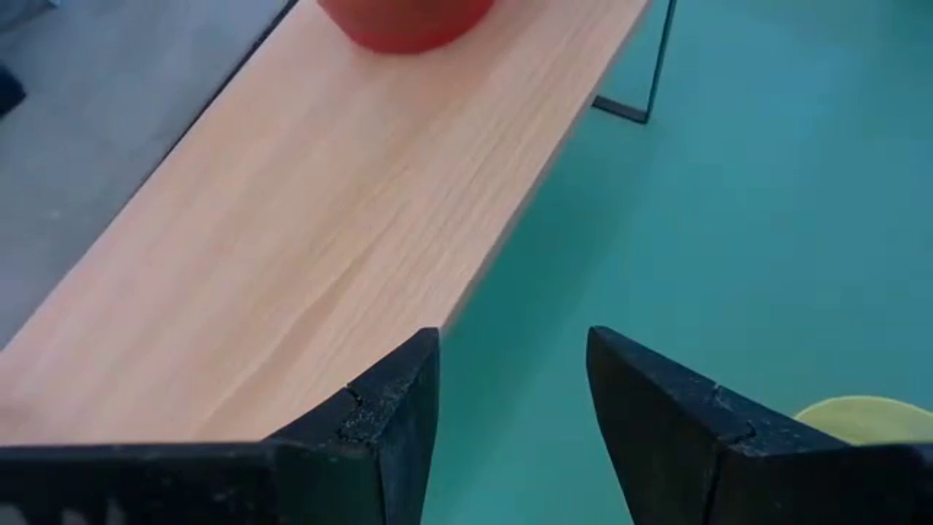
Would a leftward move of the gripper carry it toward the black leg @ (639, 115)? Yes or no?

No

is the robot's hand on the left or right of the red bowl @ (394, 26) in this shot?

Right

Would getting the red bowl @ (394, 26) to the black leg @ (639, 115) involve moving it closer to the camera or farther from the camera?

Farther

Can you tell me whether the gripper should move up or down in the image to get closer to the red bowl @ (394, 26)?

Up

